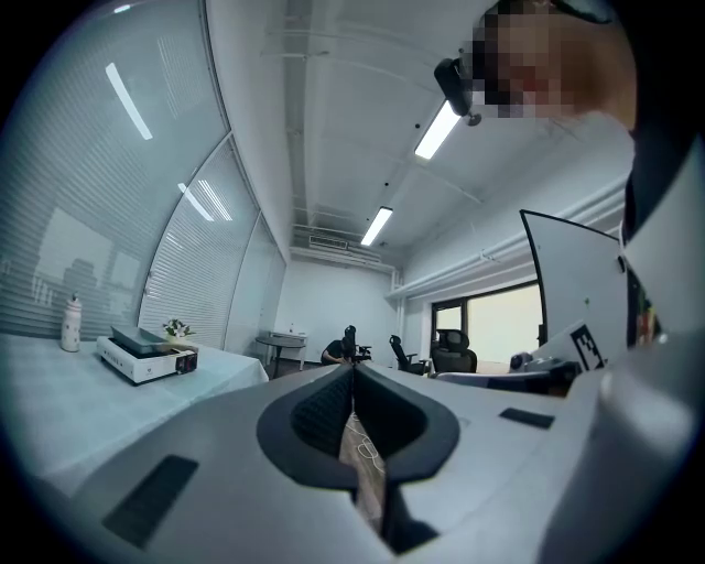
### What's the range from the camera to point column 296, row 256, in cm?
426.0 cm

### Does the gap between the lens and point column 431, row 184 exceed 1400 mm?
yep

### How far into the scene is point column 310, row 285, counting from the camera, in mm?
4093 mm

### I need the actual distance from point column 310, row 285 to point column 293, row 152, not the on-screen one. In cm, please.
289.7 cm

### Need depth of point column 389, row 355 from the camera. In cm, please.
402.9 cm

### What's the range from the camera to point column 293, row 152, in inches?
87.9 in

